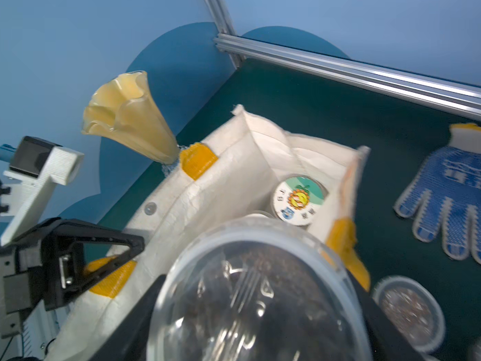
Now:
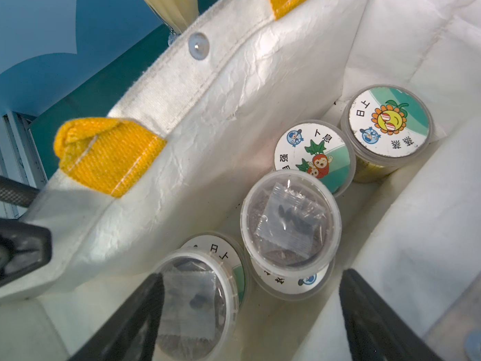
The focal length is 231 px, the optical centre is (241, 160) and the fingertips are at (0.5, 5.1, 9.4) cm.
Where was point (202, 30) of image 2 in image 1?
[151, 201]
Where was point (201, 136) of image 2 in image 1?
[161, 250]
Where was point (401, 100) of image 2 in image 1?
[305, 183]
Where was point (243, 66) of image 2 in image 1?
[181, 206]
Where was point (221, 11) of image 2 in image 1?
[161, 189]
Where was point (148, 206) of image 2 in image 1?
[132, 299]
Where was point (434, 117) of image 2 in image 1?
[325, 191]
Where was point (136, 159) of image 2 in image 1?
[121, 274]
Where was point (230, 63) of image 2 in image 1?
[171, 209]
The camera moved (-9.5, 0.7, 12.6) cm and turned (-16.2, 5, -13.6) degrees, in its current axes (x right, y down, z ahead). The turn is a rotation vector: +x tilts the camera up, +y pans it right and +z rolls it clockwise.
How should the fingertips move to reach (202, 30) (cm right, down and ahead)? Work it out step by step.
Same point in image 1: (151, 201)
Lens distortion: small, but non-square pixels can throw off triangulation
Estimated depth ≈ 12.5 cm
Right of the camera ≈ -2.1 cm
Down from the camera ≈ -6.6 cm
From the fingertips = (right, down, depth) - fingertips = (-2.1, -6.6, 12.5) - (0.5, 5.1, 9.4) = (-2.6, -11.7, 3.1) cm
Between the fingers? no
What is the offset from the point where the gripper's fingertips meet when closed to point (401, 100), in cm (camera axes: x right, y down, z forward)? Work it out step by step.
Same point in image 1: (305, 183)
Lens distortion: small
Without the rotation = (305, 183) rotated by (16.2, -5, 13.6) degrees = (285, 130)
Disparity in x = 285 - 401 = -116 px
Pixels from centre = 285 - 241 = 44 px
Depth = (focal length * move right - pixels from centre * move ahead) / disparity = (231 * (-9.5) - 44 * 12.6) / (-116) = (-2194.5 - 554.4) / (-116) = -2748.9 / (-116) = 23.7 cm
Right of the camera ≈ 16.5 cm
Down from the camera ≈ -5.7 cm
From the fingertips = (right, down, depth) - fingertips = (16.5, -5.7, 23.7) - (0.5, 5.1, 9.4) = (16.0, -10.8, 14.3) cm
Between the fingers? no
